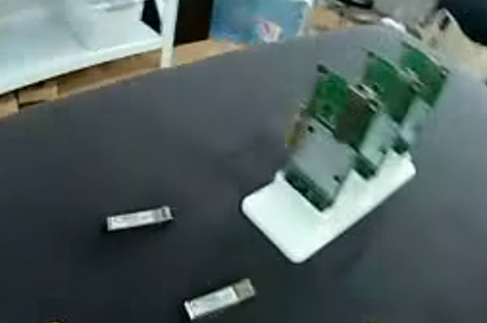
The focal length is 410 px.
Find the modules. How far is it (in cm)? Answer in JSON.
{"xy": [224, 298], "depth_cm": 30.4}
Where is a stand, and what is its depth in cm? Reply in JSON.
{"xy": [324, 222], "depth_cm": 38.0}
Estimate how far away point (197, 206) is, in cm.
37.5
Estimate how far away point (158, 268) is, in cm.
32.4
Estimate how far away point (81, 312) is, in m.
0.285
